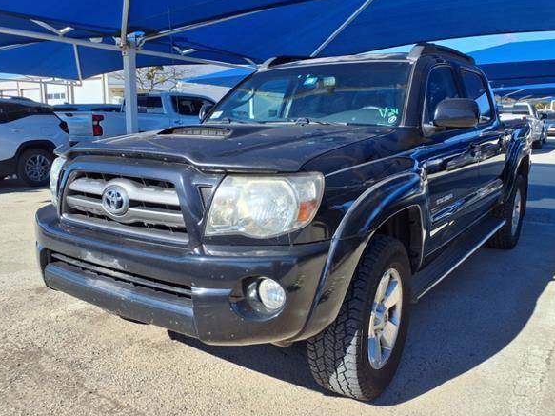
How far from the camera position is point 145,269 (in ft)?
7.46

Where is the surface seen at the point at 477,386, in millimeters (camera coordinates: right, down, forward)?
(1096, 976, 2738)

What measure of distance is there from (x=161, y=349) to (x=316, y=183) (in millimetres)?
1680

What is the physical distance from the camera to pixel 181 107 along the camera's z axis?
1196 cm

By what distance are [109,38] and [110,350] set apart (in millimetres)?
9712

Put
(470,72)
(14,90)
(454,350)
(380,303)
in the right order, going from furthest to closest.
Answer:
1. (14,90)
2. (470,72)
3. (454,350)
4. (380,303)

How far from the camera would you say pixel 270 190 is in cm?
215

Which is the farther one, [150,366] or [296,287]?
[150,366]

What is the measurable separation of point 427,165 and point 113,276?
1898 millimetres

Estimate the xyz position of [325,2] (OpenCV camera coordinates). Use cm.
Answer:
(94, -406, 992)

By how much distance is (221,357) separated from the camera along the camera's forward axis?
3079 millimetres

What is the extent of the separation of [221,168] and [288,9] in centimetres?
867

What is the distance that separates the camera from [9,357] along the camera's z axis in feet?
10.0

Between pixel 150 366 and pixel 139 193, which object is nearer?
pixel 139 193

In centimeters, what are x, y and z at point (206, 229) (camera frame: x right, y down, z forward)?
(-31, 10, 218)

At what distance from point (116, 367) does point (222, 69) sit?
22.5 metres

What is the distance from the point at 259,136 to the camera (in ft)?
8.90

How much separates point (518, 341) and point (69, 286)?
2769 mm

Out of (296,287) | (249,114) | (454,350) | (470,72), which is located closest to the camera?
(296,287)

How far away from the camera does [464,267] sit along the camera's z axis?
4760 millimetres

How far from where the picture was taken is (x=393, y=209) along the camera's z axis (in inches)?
98.7

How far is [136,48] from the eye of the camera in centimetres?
1013

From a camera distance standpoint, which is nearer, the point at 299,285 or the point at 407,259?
the point at 299,285
